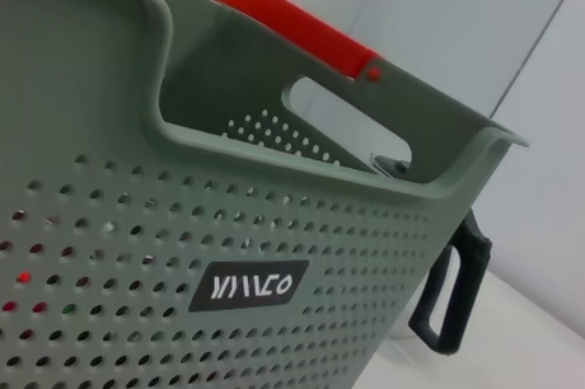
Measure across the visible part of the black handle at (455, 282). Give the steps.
Real size ≈ 9.6 cm
Edge pixels: (429, 346), (478, 227)
Size in pixels = √((478 - 429)² + (346 - 227)²) = 129 px
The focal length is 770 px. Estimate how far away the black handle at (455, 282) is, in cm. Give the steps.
Distance from the camera = focal length × real size / size in pixels = 770 × 9.6 / 129 = 57.3 cm
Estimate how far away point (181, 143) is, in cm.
23.2
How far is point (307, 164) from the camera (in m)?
0.28
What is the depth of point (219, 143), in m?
0.25
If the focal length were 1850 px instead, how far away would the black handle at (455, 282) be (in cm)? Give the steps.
Distance from the camera = focal length × real size / size in pixels = 1850 × 9.6 / 129 = 137.7 cm
